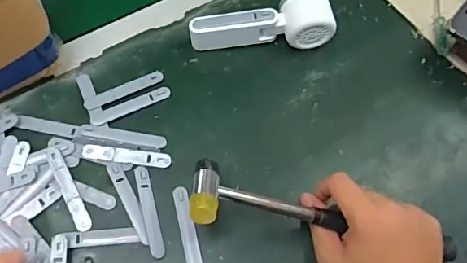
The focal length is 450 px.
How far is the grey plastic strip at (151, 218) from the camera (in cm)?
46.3
